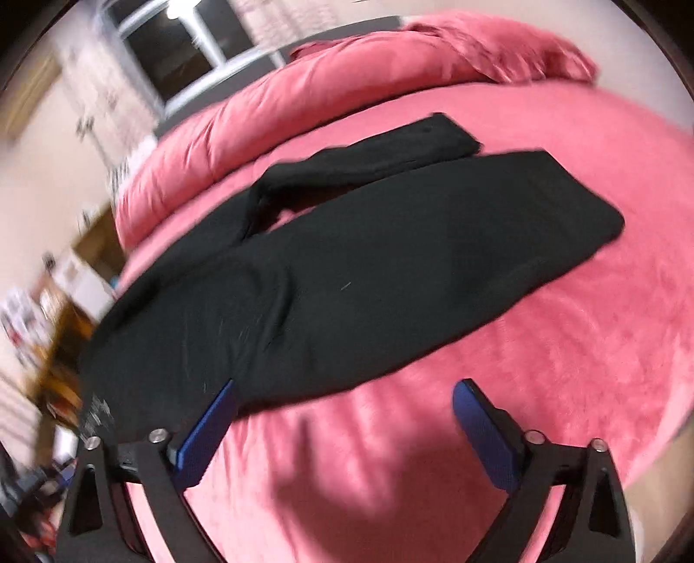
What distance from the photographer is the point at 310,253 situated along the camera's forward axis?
237 millimetres

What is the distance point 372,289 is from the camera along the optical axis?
0.643ft

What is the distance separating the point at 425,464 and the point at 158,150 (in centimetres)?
92.1

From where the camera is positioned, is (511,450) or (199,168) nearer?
(511,450)

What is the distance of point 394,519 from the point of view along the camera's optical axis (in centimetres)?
11.1

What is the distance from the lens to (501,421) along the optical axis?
7.5 cm

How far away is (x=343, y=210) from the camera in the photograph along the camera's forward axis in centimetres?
24.8

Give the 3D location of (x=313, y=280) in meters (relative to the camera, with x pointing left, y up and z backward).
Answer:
(0.026, 0.018, -0.219)

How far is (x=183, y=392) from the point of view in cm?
21.7

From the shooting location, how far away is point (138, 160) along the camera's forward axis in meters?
1.252

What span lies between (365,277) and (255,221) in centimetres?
16.6

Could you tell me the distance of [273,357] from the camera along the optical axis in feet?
0.631

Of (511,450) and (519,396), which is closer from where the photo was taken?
(511,450)

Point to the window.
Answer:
(174, 56)

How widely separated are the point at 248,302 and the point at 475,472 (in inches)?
8.86

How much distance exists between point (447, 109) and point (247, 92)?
0.504 m

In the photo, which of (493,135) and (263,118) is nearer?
(493,135)

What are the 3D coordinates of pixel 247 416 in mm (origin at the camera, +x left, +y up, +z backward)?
(77, -91, -189)
